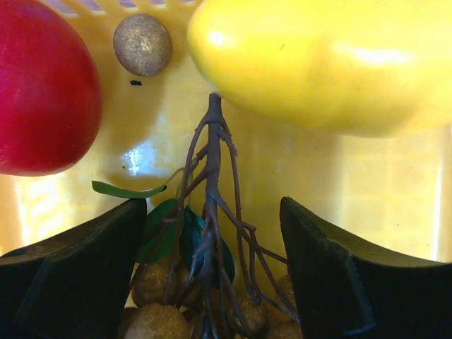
With y measured upward from the image's bottom edge, is the y of the red fruit at (51, 105) greater than the y of the small tan fruit at (142, 39)? No.
In a horizontally flipped copy of this photo, which side would the red fruit at (51, 105) be on compared with the small tan fruit at (142, 39), right or left? Right.
A scanner reads this picture one horizontal line at a time, beginning with the top line. Which of the red fruit at (51, 105) or the small tan fruit at (142, 39) does it reach first? The small tan fruit.
